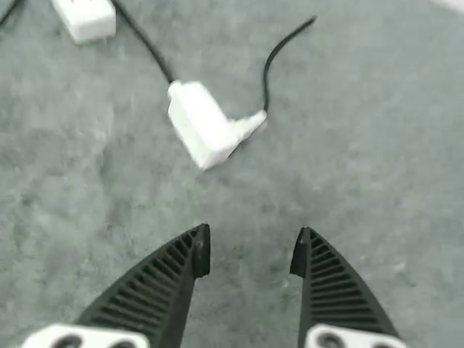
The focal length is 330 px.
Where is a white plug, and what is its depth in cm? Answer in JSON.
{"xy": [89, 19], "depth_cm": 21.0}
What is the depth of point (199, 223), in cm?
19.5
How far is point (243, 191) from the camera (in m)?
0.212
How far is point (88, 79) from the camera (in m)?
0.210
